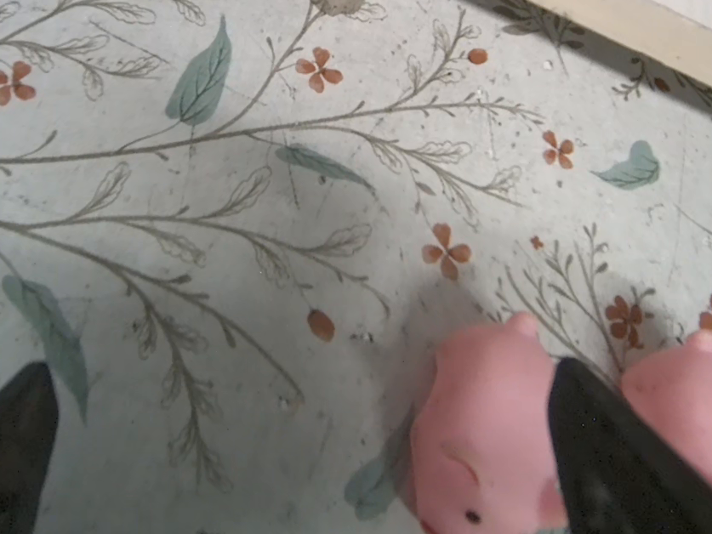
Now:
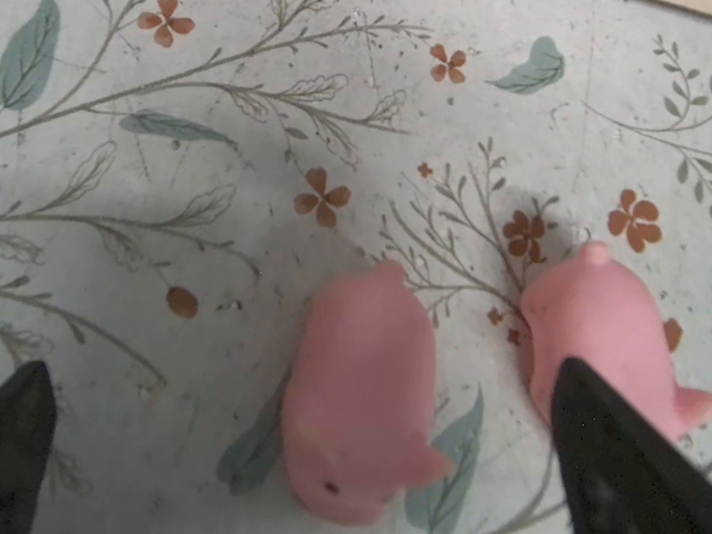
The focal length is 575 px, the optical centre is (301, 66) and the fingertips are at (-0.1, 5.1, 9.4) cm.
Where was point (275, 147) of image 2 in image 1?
[406, 198]
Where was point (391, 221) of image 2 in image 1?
[506, 284]
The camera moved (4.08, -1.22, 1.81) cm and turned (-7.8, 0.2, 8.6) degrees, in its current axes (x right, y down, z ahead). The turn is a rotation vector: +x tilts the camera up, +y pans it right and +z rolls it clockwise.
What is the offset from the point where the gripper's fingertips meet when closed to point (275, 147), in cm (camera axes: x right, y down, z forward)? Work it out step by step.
Same point in image 1: (406, 198)
Lens distortion: small
Corrected for the turn = (406, 198) rotated by (7.8, -0.2, -8.6) degrees = (414, 101)
Shift in x = 414 − 275 = 139 px
Pixels from centre = 414 − 301 = 113 px
Depth = (focal length × move right − pixels from centre × move ahead) ÷ shift = (575 × 4.08 − 113 × 1.81) ÷ 139 = (2346 − 204.53) ÷ 139 = 2141.47 ÷ 139 = 15.4 cm
Right of the camera ≈ -0.7 cm
Down from the camera ≈ 2.0 cm
From the fingertips = (right, down, depth) − fingertips = (-0.7, 2.0, 15.4) − (-0.1, 5.1, 9.4) = (-0.6, -3.1, 6.0) cm
Between the fingers? no
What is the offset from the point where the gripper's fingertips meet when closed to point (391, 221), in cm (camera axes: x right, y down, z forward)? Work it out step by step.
Same point in image 1: (506, 284)
Lens distortion: small
Corrected for the turn = (506, 284) rotated by (7.8, -0.2, -8.6) degrees = (520, 167)
Shift in x = 520 − 391 = 129 px
Pixels from centre = 520 − 301 = 219 px
Depth = (focal length × move right − pixels from centre × move ahead) ÷ shift = (575 × 4.08 − 219 × 1.81) ÷ 129 = (2346 − 396.39) ÷ 129 = 1949.61 ÷ 129 = 15.1 cm
Right of the camera ≈ 2.4 cm
Down from the camera ≈ 3.8 cm
From the fingertips = (right, down, depth) − fingertips = (2.4, 3.8, 15.1) − (-0.1, 5.1, 9.4) = (2.5, -1.3, 5.7) cm
Between the fingers? no
